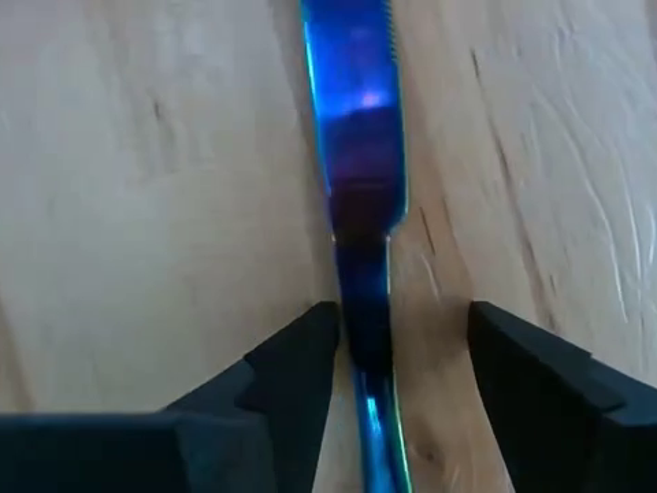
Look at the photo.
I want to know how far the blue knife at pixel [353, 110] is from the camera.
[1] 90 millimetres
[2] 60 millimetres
[1] 90 millimetres
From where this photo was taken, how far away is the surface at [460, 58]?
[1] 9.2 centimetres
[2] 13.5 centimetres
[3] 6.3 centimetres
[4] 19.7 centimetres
[1] 9.2 centimetres
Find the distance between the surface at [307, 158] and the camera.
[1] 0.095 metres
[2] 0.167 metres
[1] 0.095 metres
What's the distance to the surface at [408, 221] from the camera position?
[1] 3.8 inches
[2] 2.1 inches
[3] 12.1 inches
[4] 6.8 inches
[1] 3.8 inches
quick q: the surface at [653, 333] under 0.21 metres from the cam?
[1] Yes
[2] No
[1] Yes
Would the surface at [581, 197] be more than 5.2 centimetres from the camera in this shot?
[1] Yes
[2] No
[1] Yes
